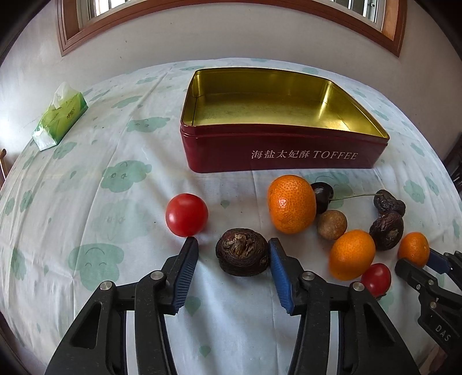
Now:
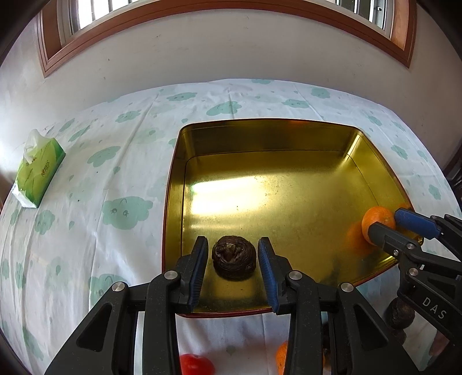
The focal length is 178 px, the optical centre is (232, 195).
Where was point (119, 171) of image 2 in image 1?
[142, 106]
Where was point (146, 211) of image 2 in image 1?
[164, 122]
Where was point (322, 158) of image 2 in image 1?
[303, 102]
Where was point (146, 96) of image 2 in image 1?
[162, 68]
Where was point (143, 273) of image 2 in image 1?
[156, 153]
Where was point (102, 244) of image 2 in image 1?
[123, 144]
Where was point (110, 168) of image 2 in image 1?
[134, 106]
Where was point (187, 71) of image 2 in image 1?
[196, 53]
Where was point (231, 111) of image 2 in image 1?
hidden
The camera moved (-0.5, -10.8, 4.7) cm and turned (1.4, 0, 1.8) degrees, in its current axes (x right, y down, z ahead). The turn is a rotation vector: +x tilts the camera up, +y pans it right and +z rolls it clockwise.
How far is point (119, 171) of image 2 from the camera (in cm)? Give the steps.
In image 1: (142, 106)
Lens distortion: too large to triangulate
Depth by eye ≈ 20.6 cm
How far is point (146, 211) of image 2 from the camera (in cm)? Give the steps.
In image 1: (164, 122)
Lens distortion: too large to triangulate
Depth by eye ≈ 17.2 cm
